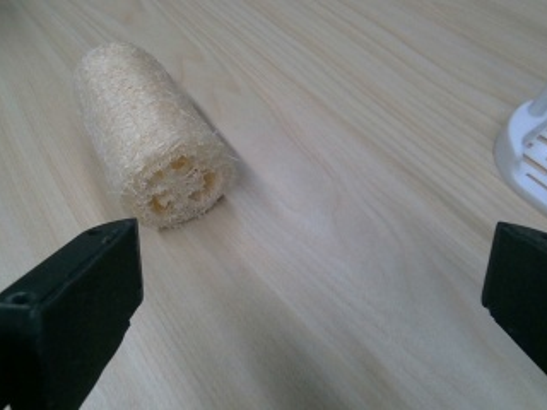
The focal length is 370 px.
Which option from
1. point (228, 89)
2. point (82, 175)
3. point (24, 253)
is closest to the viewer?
point (24, 253)

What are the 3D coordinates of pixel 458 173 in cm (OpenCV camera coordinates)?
(9.2, -1.6, 18.4)

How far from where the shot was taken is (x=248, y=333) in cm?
14.5

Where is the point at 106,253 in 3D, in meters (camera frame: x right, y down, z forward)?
(-0.033, 0.010, 0.073)

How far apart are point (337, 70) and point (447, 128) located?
0.073m

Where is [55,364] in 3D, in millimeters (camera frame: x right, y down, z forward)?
(-35, 26, 59)

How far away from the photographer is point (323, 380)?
0.136 meters

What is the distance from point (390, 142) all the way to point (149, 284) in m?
0.137

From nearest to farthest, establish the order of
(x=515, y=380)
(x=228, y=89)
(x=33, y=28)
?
(x=515, y=380)
(x=228, y=89)
(x=33, y=28)

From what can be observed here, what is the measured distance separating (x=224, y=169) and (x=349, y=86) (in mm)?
105

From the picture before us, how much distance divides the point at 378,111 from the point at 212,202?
0.106 meters

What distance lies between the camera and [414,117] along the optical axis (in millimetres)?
204

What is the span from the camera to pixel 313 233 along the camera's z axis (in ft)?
0.551

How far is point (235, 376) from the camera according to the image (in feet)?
0.451

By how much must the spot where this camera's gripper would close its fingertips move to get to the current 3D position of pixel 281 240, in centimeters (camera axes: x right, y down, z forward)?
(-0.6, 0.7, 5.4)

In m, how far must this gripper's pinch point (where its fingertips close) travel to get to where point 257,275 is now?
0.053

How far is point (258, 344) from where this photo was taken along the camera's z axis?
5.64 inches

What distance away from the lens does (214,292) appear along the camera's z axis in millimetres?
155

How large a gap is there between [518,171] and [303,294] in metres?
0.119

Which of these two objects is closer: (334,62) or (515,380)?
(515,380)

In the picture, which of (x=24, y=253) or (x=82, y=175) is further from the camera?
(x=82, y=175)

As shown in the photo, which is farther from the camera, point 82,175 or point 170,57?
point 170,57

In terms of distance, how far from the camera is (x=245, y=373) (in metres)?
0.138

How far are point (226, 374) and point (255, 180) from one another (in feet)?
0.292

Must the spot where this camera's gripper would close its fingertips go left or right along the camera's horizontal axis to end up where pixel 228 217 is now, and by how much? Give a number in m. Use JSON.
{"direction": "left", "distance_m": 0.030}

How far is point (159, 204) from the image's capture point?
157 millimetres

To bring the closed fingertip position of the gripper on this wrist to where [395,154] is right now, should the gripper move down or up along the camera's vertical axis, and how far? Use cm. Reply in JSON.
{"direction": "up", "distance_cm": 3.4}
